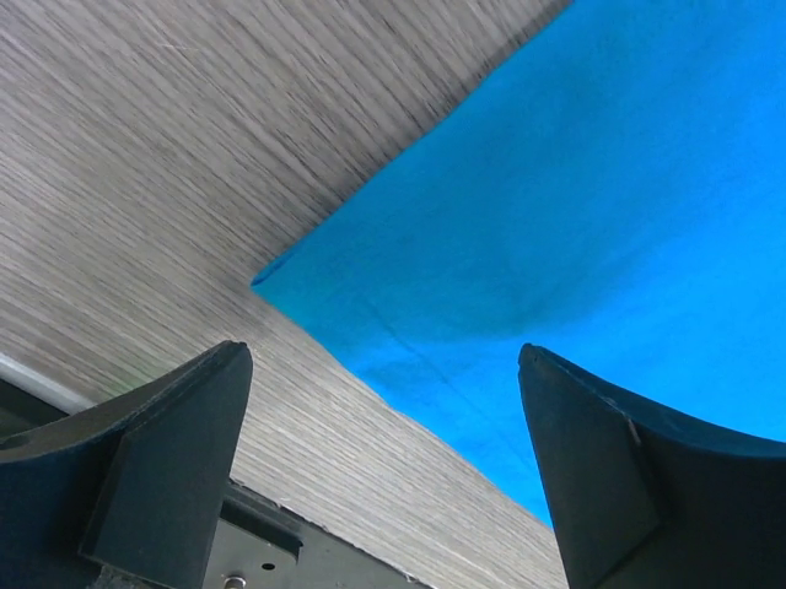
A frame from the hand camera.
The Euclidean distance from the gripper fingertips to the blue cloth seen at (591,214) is 7.5 centimetres.
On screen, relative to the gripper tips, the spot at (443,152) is higher.
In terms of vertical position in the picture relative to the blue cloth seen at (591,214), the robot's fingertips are further down.
